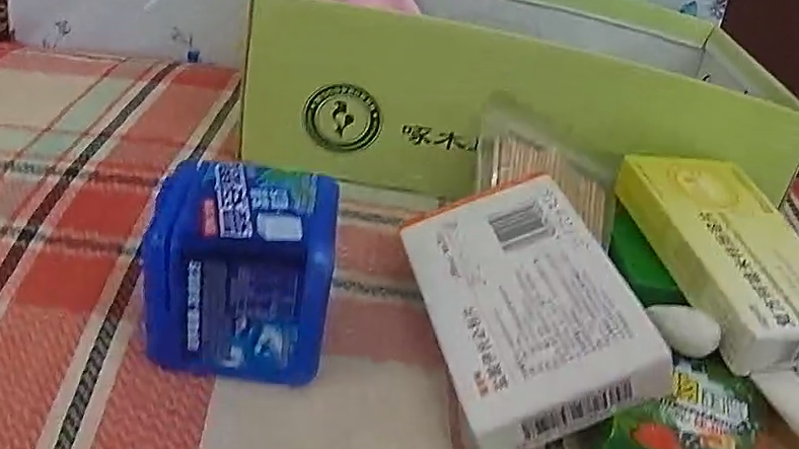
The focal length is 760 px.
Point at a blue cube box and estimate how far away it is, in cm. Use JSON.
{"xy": [239, 275], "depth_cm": 21.4}
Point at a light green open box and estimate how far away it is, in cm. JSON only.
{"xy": [518, 102], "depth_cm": 32.8}
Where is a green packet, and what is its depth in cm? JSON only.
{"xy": [685, 437], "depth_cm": 23.4}
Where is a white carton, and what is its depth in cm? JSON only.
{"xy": [533, 315], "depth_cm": 24.2}
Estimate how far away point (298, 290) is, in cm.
21.9
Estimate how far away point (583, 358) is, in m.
0.22
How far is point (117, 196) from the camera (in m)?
0.31
